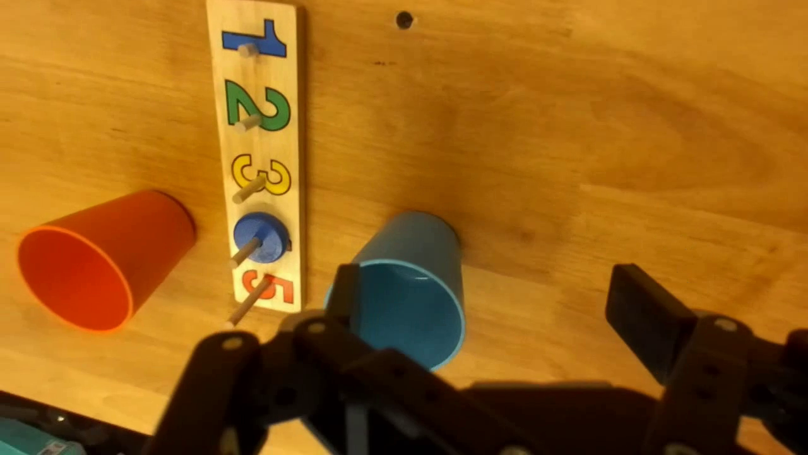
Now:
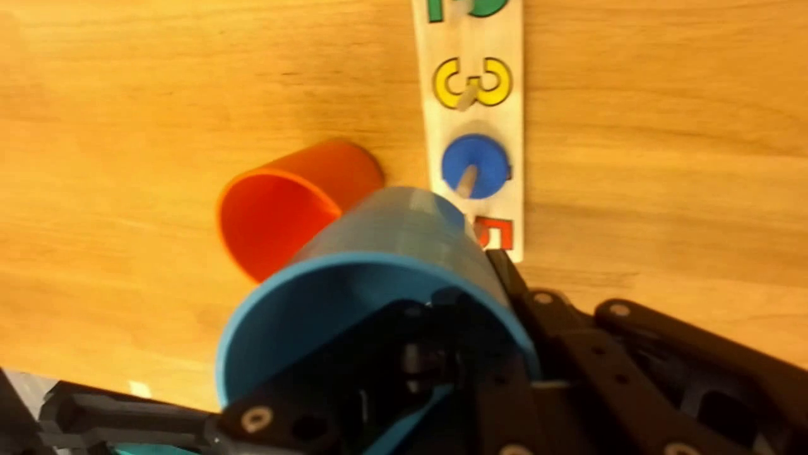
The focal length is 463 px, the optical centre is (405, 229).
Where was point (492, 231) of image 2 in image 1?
[277, 287]
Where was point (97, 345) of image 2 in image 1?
out of view
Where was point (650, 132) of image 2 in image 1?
hidden
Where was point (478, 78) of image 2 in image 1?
[266, 173]
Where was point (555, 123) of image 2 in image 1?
[328, 215]
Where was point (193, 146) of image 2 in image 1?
[27, 168]
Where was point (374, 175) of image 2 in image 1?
[187, 227]
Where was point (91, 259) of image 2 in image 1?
out of view
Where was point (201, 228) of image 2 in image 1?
hidden
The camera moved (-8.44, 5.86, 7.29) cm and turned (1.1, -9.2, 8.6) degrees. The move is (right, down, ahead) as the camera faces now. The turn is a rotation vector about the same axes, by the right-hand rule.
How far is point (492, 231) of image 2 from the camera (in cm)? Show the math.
Same point in image 1: (277, 287)
Lens distortion: small
With the camera's turn undone = (277, 287) rotated by (-1.1, 9.2, -8.6) degrees = (364, 307)
Parallax in x = 364 − 492 = -128 px
Pixels from centre = 364 − 405 = -41 px
Depth = (focal length × move right − pixels from centre × move ahead) ÷ parallax = (463 × (-8.44) − (-41) × 7.29) ÷ (-128) = (-3907.72 − (-298.89)) ÷ (-128) = -3608.83 ÷ (-128) = 28.2 cm
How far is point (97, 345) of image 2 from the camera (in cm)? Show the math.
Same point in image 1: out of view, so can't triangulate
Depth ≈ 48.1 cm
